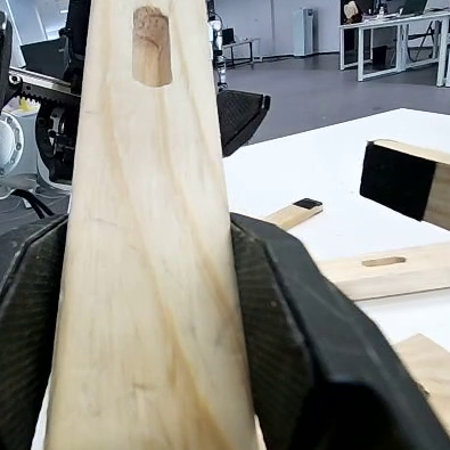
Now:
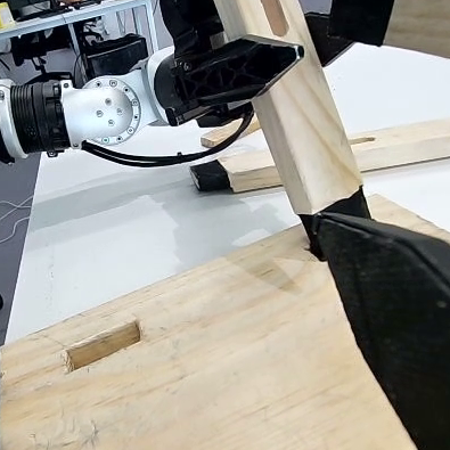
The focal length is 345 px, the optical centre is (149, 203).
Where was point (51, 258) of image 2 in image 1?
hidden
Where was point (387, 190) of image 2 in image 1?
[427, 320]
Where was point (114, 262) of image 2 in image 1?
hidden
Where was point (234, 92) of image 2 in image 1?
moved
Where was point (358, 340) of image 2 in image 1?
on the gripper
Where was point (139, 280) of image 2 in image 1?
hidden
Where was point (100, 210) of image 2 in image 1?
hidden
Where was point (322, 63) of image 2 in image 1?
moved
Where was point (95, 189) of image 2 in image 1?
hidden
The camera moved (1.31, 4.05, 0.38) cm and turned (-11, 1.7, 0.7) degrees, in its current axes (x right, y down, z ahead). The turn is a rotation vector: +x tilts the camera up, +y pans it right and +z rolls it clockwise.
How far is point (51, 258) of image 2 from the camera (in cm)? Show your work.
Same point in image 1: hidden, so can't triangulate
Estimated depth ≈ 27.3 cm
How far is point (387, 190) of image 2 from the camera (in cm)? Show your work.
Same point in image 1: (427, 320)
Lens distortion: small
With the camera's turn undone = (427, 320) rotated by (11, -1.7, -0.7) degrees = (400, 245)
Shift in y = 245 - 190 = 55 px
Pixels from centre = 245 - 203 = 42 px
Depth = (focal length × move down - pixels from centre × move ahead) / shift = (345 × 4.05 - 42 × 0.38) / 55 = (1397.25 - 15.96) / 55 = 1381.29 / 55 = 25.1 cm
